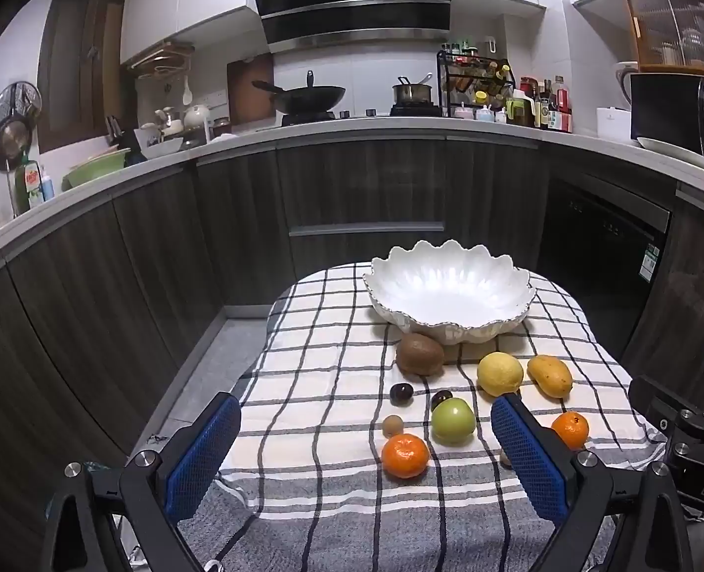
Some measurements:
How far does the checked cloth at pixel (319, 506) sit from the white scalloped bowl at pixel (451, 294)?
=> 0.431m
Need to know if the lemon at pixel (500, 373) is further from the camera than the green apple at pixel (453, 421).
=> yes
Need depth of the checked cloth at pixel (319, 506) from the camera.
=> 0.232m
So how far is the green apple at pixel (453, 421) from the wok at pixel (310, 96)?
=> 1.215m
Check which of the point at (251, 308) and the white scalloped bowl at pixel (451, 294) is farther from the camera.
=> the point at (251, 308)
